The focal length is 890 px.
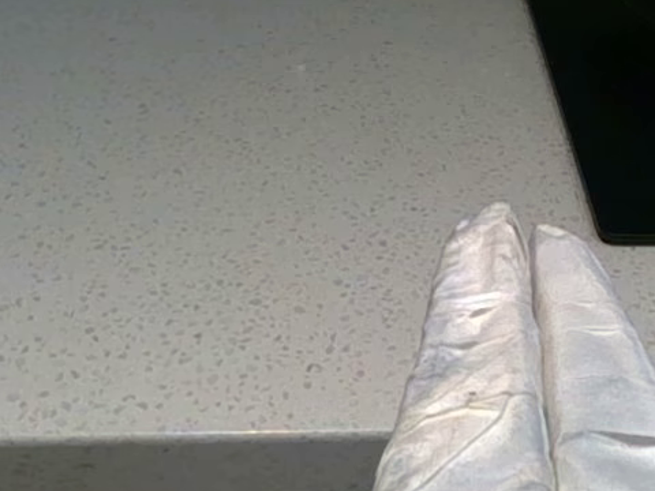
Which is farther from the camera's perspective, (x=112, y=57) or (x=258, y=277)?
(x=112, y=57)

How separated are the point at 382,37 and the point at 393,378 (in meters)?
0.264

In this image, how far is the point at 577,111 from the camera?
45.9 cm

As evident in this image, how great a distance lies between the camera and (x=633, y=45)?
20.11 inches

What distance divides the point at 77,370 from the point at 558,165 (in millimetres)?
240

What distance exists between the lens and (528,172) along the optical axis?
16.73 inches

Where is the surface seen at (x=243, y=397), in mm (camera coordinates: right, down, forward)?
(-29, 55, 327)

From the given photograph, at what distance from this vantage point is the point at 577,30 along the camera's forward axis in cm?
52.7

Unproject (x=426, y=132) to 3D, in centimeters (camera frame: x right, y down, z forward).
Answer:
(5.2, -5.7, 45.1)

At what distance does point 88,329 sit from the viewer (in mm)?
356

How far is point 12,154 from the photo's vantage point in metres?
0.446

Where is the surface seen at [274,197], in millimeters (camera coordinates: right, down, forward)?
(-22, -22, 414)

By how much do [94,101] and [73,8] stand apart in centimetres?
10.7

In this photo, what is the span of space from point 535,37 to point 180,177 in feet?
0.778

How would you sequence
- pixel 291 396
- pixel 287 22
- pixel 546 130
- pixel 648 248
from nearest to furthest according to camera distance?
pixel 291 396 → pixel 648 248 → pixel 546 130 → pixel 287 22

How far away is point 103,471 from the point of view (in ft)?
1.067

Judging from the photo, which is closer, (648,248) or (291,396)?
(291,396)

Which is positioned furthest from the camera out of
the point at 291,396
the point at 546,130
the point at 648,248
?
the point at 546,130

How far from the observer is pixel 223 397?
0.327 metres

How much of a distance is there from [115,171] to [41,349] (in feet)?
0.365

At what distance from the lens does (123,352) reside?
0.346m

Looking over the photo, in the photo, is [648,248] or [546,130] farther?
[546,130]

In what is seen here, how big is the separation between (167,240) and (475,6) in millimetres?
277
